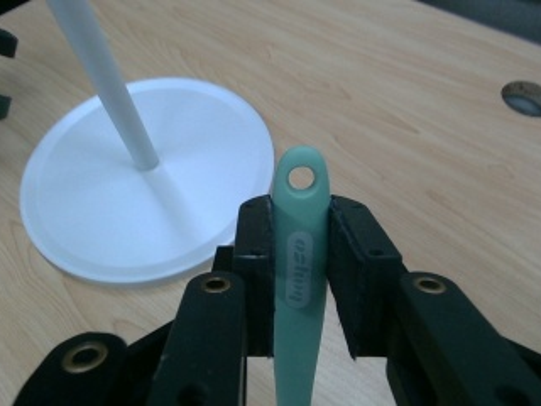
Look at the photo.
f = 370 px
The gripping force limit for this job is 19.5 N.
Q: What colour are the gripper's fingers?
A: The gripper's fingers are black.
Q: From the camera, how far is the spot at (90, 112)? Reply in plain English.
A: Its depth is about 337 millimetres.
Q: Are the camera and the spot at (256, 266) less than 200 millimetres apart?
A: yes
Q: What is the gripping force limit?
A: The gripping force limit is 19.5 N.
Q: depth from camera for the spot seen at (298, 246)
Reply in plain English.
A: Maybe 104 millimetres.
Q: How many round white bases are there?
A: There is one round white base.
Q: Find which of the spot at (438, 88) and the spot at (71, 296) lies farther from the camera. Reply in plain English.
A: Looks like the spot at (438, 88).
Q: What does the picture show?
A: A black gripper holds a green handle with a hole in its end above a wood-grain table, near a round white base with an upright pole.
